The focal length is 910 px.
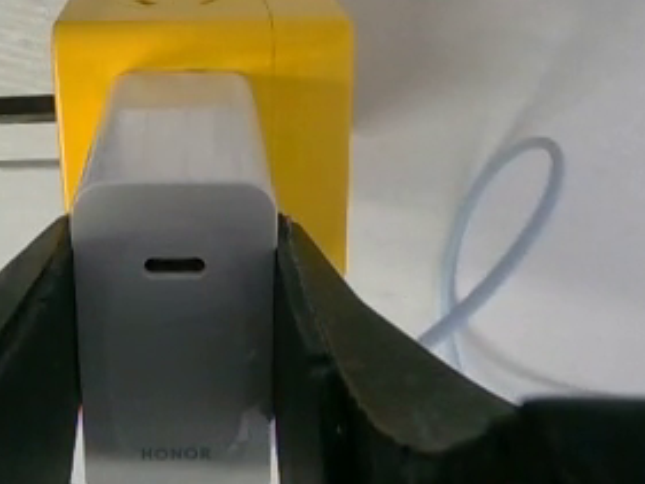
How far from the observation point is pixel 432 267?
0.945 feet

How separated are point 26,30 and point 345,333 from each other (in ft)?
0.58

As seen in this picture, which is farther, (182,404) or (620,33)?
(620,33)

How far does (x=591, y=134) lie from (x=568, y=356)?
0.08 meters

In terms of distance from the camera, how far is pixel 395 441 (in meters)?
0.07

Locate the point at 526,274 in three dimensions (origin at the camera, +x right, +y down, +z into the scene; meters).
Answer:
(0.062, 0.009, 0.290)

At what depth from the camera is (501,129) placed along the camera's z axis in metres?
0.26

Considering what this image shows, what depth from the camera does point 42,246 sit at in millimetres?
128

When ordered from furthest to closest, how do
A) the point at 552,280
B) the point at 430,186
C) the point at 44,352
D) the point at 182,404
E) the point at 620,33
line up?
1. the point at 552,280
2. the point at 430,186
3. the point at 620,33
4. the point at 182,404
5. the point at 44,352

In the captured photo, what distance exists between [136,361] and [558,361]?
209 mm

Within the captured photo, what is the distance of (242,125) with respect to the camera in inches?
5.62

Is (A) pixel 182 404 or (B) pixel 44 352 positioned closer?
(B) pixel 44 352

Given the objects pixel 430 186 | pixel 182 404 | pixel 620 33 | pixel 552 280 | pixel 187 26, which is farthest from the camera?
pixel 552 280

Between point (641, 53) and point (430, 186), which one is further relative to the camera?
point (430, 186)

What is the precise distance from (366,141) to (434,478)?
0.22 metres

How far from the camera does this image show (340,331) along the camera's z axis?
0.10 m

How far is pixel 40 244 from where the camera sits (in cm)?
13.0

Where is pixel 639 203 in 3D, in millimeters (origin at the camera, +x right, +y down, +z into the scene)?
(91, -12, 275)

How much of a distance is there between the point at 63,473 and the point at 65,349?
0.056 ft

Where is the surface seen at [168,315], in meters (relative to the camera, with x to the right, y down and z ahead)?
(-0.022, 0.010, 0.127)

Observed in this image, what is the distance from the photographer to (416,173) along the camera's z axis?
26.8cm

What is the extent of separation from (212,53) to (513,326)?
0.17 m

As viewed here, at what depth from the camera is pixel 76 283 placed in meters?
0.13
